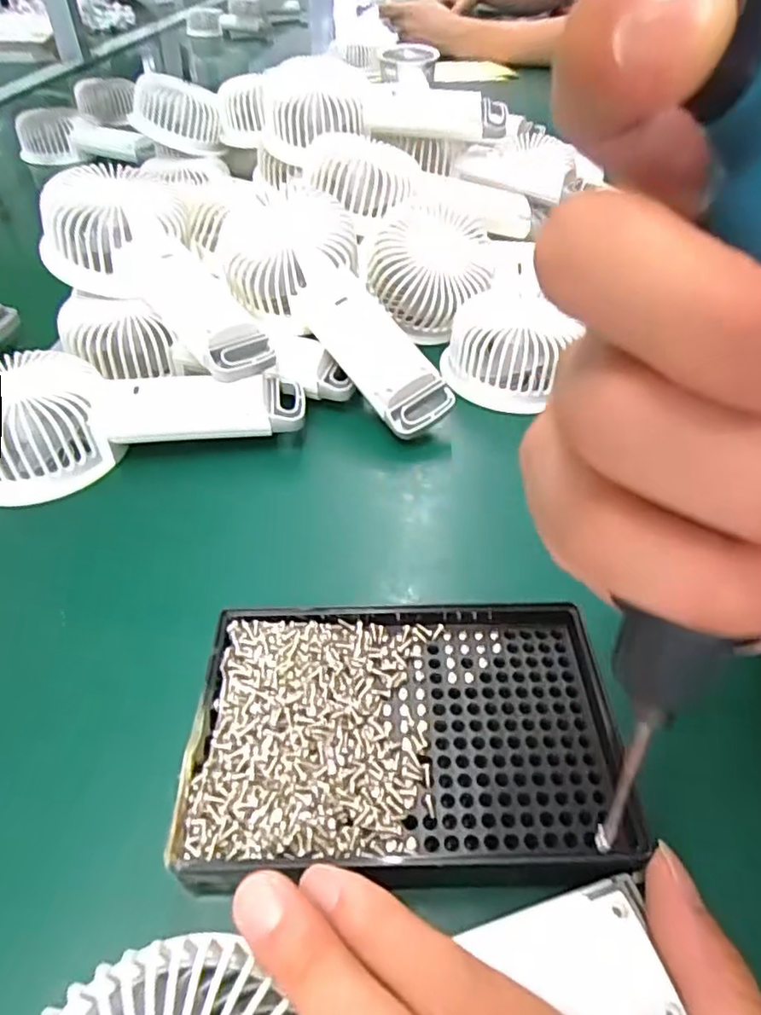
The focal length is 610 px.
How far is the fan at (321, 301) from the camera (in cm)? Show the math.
Opposite edges: (257, 197), (405, 440)
Real size ~ 16.3 cm
Apparent size = sqrt((405 - 257)**2 + (440 - 197)**2) = 285 px
Depth = focal length * real size / apparent size = 610 * 16.3 / 285 = 34.9 cm
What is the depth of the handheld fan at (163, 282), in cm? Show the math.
Opposite edges: (40, 204), (274, 350)
Real size ~ 16.1 cm
Apparent size = sqrt((274 - 40)**2 + (350 - 204)**2) = 276 px
Depth = focal length * real size / apparent size = 610 * 16.1 / 276 = 35.6 cm
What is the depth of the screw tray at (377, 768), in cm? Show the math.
Opposite edges: (167, 845), (649, 836)
Real size ~ 16.4 cm
Apparent size = sqrt((649 - 167)**2 + (845 - 836)**2) = 482 px
Depth = focal length * real size / apparent size = 610 * 16.4 / 482 = 20.8 cm
